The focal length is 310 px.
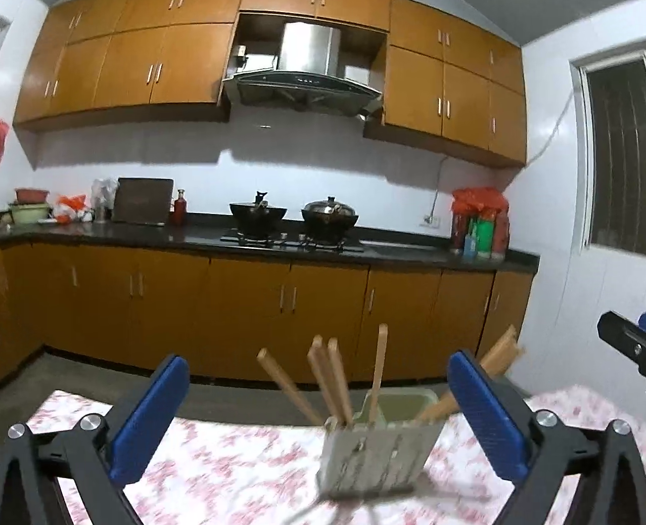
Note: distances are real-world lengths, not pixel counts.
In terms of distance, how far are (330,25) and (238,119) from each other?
82.8cm

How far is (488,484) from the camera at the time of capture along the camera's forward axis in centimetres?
32.0

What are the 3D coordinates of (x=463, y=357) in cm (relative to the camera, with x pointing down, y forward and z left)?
(3.5, 10.4, -5.2)

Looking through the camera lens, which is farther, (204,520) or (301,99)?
(301,99)

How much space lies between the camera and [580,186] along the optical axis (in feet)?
4.33

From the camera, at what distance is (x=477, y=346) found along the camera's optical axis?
1.68 m

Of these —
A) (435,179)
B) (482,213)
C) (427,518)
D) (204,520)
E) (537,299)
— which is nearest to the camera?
(204,520)

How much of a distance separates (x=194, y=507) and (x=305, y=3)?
209.8 cm

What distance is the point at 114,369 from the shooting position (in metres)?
1.39

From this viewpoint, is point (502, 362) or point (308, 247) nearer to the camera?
point (502, 362)

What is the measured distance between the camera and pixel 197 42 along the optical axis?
130.4 centimetres

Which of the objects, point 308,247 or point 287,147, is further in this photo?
point 287,147

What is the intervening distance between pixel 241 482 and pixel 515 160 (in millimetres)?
2223

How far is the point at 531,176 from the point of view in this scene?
1719mm

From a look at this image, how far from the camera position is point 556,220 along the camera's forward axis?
4.942 ft

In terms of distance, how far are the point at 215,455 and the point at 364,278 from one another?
1.20 metres

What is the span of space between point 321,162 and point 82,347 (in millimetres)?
1824

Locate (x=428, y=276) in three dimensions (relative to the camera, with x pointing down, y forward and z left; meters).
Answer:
(0.074, 1.545, -0.545)

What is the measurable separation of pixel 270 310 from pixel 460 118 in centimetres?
155.7

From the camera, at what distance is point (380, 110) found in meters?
1.59

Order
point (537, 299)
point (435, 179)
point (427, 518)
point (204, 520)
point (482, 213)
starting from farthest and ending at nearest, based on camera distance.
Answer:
point (435, 179) > point (482, 213) > point (537, 299) > point (427, 518) > point (204, 520)

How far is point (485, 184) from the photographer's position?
2111mm

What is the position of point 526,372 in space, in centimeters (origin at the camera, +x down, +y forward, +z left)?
(70.7, 161.4, -132.3)
